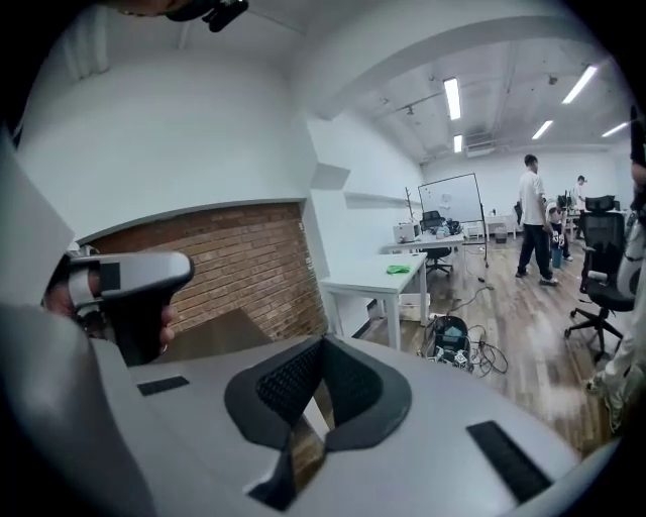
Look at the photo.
Determine whether the brick wall located at (232, 251) is located at a distance greater than 40 centimetres from the camera. (Y/N)
Y
distance camera pixel (202, 179)
No need to be exact. Don't use digits.
sixty-five centimetres
what depth is pixel (216, 257) at
No need to be exact. Don't use digits.
eighty-two centimetres
Work out how much farther pixel (412, 198) lies from the camera than pixel (240, 218) does. No need to be exact. Don't use digits.
two hundred twelve centimetres
What's the distance from my viewpoint to pixel (451, 341)? No need to be exact. Don't use digits.
eighty-six centimetres
